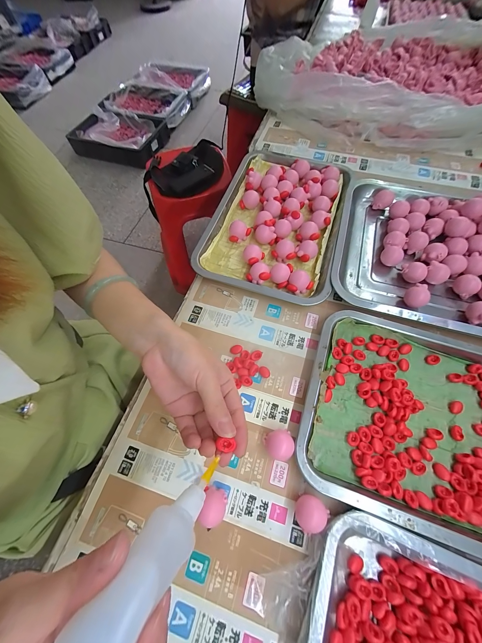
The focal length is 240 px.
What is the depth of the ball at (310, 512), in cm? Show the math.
Opposite edges: (310, 494), (310, 534)
Real span ≈ 4.0 cm
Span in pixels = 534 − 494 = 40 px
Depth = focal length × real span ÷ span in pixels = 240 × 4.0 ÷ 40 = 24.0 cm
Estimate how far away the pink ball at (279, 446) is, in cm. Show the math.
Opposite edges: (279, 429), (280, 461)
Real span ≈ 3.5 cm
Span in pixels = √((280 − 279)² + (461 − 429)²) = 32 px
Depth = focal length × real span ÷ span in pixels = 240 × 3.5 ÷ 32 = 26.2 cm
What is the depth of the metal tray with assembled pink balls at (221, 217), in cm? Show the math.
Opposite edges: (191, 255), (331, 290)
Real span ≈ 24.2 cm
Span in pixels = √((331 − 191)² + (290 − 255)²) = 144 px
Depth = focal length × real span ÷ span in pixels = 240 × 24.2 ÷ 144 = 40.3 cm
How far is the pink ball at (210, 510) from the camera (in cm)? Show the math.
Opposite edges: (220, 488), (208, 530)
Real span ≈ 4.3 cm
Span in pixels = √((220 − 208)² + (530 − 488)²) = 44 px
Depth = focal length × real span ÷ span in pixels = 240 × 4.3 ÷ 44 = 23.5 cm
